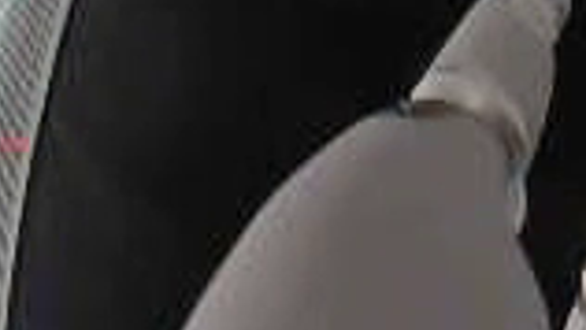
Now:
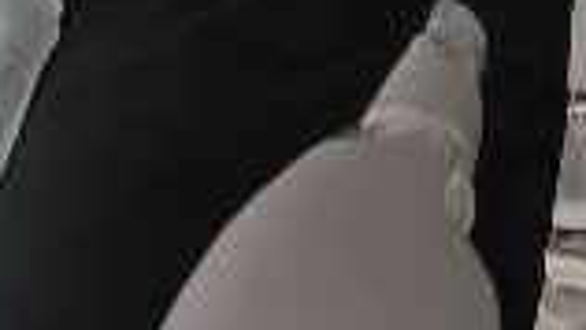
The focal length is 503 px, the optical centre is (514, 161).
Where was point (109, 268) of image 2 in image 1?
[199, 1]
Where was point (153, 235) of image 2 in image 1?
out of view
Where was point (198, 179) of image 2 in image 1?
out of view
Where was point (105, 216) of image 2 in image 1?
out of view
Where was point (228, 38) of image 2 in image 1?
out of view
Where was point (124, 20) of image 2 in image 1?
out of view
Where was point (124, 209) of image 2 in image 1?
out of view
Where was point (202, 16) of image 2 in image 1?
out of view
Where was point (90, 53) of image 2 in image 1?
out of view
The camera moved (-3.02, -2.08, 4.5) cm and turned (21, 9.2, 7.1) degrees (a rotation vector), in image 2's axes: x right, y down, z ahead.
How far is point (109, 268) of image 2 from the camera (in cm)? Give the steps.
Match in image 1: (199, 1)
Lens distortion: too large to triangulate
Estimated depth ≈ 77.3 cm
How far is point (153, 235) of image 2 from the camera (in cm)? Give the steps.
Match in image 1: out of view, so can't triangulate
Estimated depth ≈ 80.7 cm
